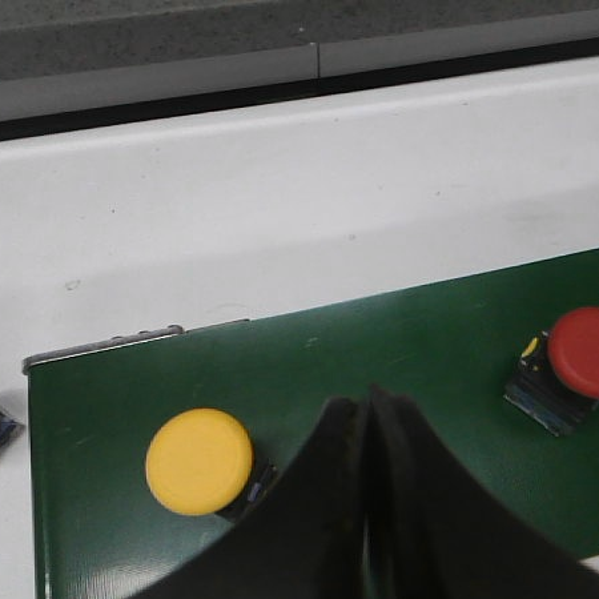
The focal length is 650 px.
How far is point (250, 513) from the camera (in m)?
0.075
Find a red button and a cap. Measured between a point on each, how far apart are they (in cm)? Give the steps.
Red button: at (595, 346), depth ~ 28.2 cm
Cap: at (199, 459), depth ~ 26.0 cm
Offset in the image plane ~ 17.0 cm
Depth offset = 28.2 - 26.0 = 2.2 cm
Distance = sqrt(offset in the image plane**2 + depth offset**2) = sqrt(17.0**2 + 2.2**2) = 17.1 cm
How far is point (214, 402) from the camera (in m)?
0.322
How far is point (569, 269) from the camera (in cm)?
35.6
